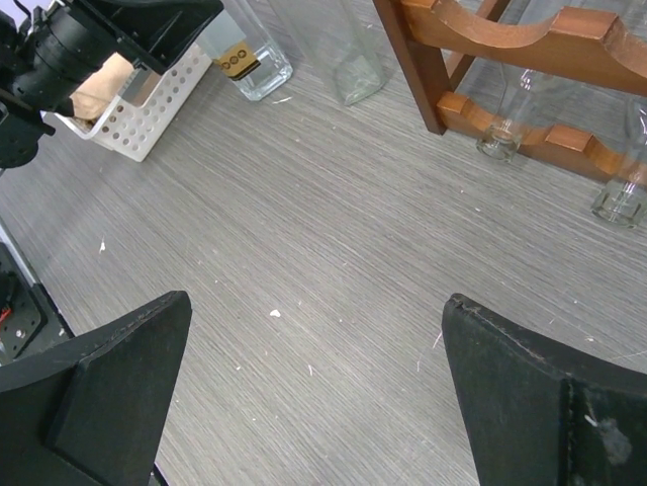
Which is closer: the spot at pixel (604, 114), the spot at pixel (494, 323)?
The spot at pixel (494, 323) is nearer.

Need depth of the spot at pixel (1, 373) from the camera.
3.2 inches, roughly.

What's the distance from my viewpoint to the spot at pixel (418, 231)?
Maybe 15.0 inches.

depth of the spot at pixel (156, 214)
It's about 20.8 inches away.

